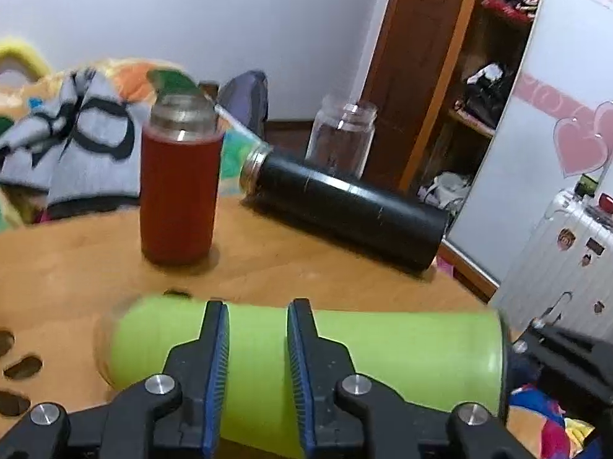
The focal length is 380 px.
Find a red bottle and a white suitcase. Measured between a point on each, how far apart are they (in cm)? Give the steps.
Red bottle: at (176, 200), depth ≈ 26.8 cm
White suitcase: at (576, 262), depth ≈ 69.3 cm
Difference in the image plane ≈ 84.6 cm
Depth difference = 69.3 - 26.8 = 42.5 cm
Total distance = √(difference in the image plane² + depth difference²) = √(84.6² + 42.5²) = 94.7 cm
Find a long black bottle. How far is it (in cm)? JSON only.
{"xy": [347, 213], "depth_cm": 35.1}
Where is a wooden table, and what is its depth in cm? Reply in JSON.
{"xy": [61, 287], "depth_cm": 25.3}
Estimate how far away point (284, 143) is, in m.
2.274
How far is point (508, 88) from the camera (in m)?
1.311
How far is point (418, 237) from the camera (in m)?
0.325
